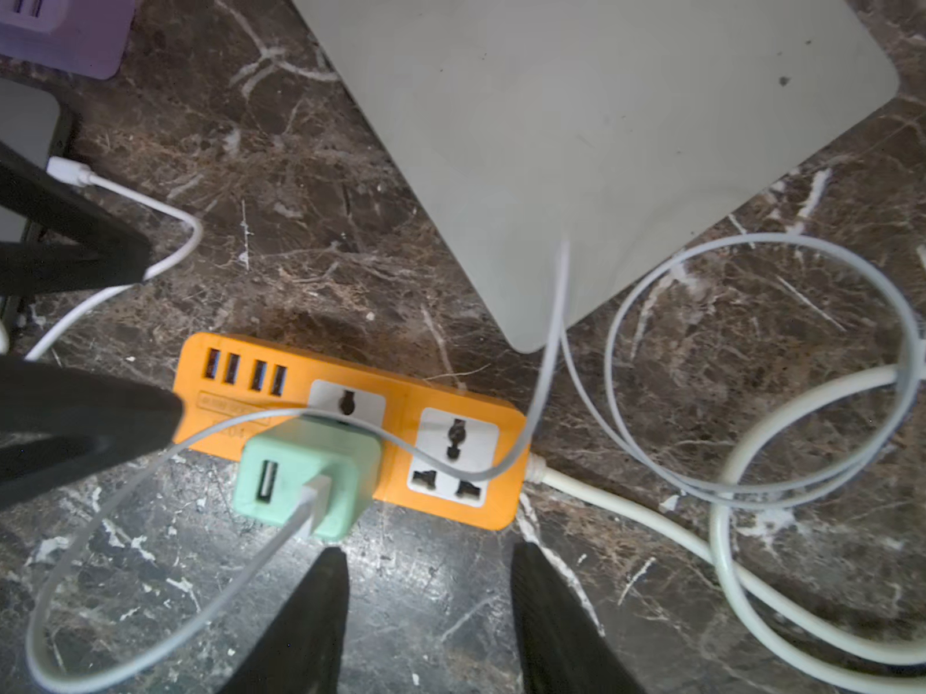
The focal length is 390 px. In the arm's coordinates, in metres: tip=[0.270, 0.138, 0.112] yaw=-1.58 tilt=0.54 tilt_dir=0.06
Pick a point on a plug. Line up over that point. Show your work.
Plug: at (305, 451)
Where the gripper would land: (438, 484)
Error right in the image ~ -0.042 m
Error up in the image ~ 0.021 m
Image right, in the arm's axes = (cos(yaw), sin(yaw)) = (cos(-1.58), sin(-1.58)) = (-0.009, -1.000)
Image up, in the arm's axes = (-sin(yaw), cos(yaw)) = (1.000, -0.009)
Move = error right * image right + error up * image up = -0.042 * (-0.009, -1.000) + 0.021 * (1.000, -0.009) = (0.021, 0.042) m
New position = tip + move = (0.270, 0.138) + (0.021, 0.042) = (0.291, 0.180) m
Distance to move = sqrt(0.021**2 + 0.042**2) = 0.047 m
Lined up to begin with (within 0.02 m)? 0.047 >= 0.02, so no
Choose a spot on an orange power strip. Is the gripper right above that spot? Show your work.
Orange power strip: at (236, 374)
Where the gripper would land: (438, 484)
Error right in the image ~ -0.091 m
Error up in the image ~ 0.043 m
Image right, in the arm's axes = (cos(yaw), sin(yaw)) = (cos(-1.58), sin(-1.58)) = (-0.009, -1.000)
Image up, in the arm's axes = (-sin(yaw), cos(yaw)) = (1.000, -0.009)
Move = error right * image right + error up * image up = -0.091 * (-0.009, -1.000) + 0.043 * (1.000, -0.009) = (0.044, 0.091) m
New position = tip + move = (0.270, 0.138) + (0.044, 0.091) = (0.314, 0.229) m
Distance to move = sqrt(0.044**2 + 0.091**2) = 0.101 m
Lined up (within 0.02 m)? 0.101 >= 0.02, so no
